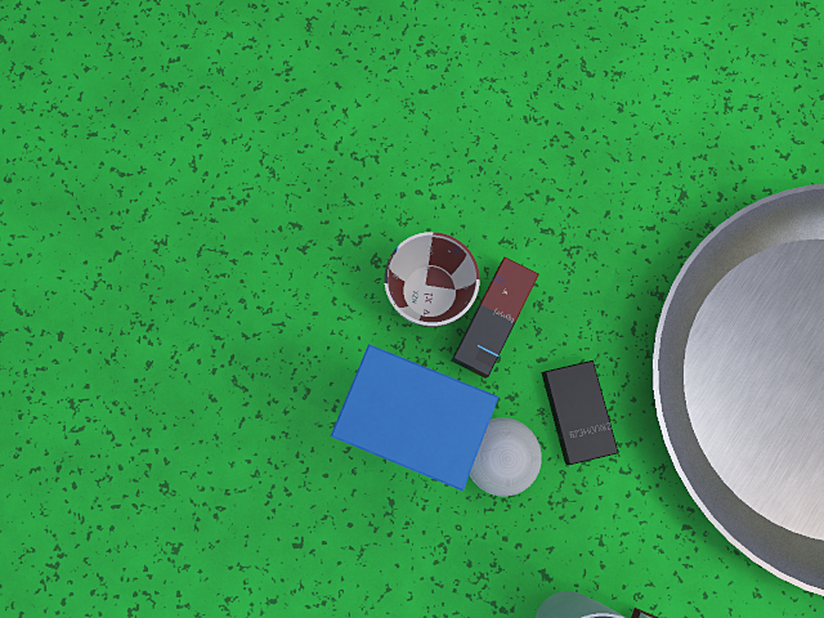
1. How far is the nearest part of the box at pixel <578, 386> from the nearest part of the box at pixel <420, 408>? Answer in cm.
5.0 cm
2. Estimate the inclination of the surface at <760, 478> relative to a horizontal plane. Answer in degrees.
0 degrees
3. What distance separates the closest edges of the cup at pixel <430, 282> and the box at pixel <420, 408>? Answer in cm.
2.9 cm
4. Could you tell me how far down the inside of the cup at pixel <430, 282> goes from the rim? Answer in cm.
3.8 cm
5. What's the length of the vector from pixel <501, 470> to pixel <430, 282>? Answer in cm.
12.1 cm
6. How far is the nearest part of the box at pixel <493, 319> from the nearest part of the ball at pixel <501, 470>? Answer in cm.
2.4 cm
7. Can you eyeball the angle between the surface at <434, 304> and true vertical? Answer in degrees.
90 degrees
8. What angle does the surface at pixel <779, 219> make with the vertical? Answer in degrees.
52 degrees
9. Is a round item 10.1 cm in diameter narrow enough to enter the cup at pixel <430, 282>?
No
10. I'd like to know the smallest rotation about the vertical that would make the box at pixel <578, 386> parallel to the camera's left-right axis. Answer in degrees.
77 degrees
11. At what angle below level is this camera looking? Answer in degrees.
81 degrees
